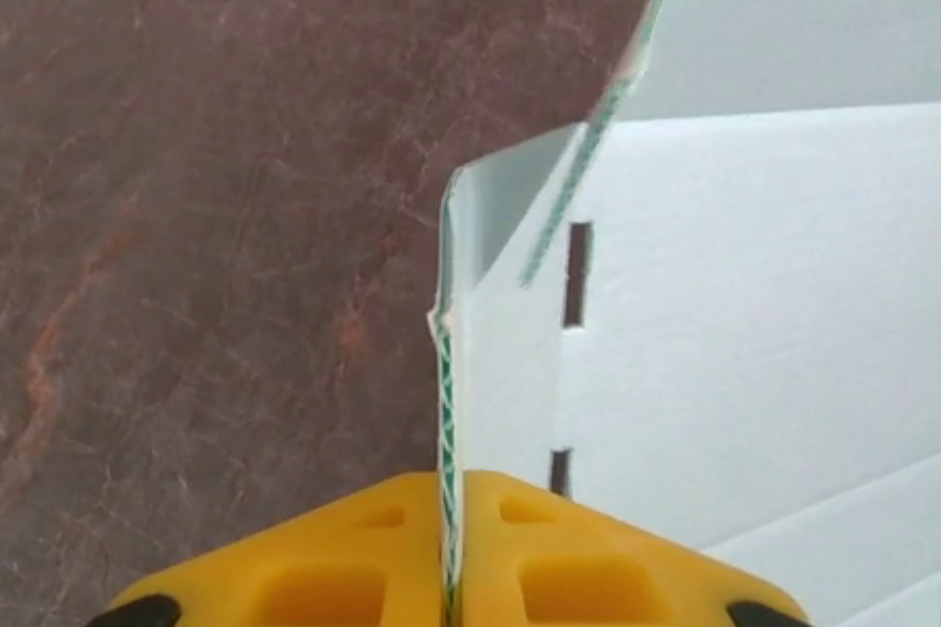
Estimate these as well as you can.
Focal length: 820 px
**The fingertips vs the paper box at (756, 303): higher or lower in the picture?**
Lower

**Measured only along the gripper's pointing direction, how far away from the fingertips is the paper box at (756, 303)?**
About 2.9 in

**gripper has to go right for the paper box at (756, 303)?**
Yes

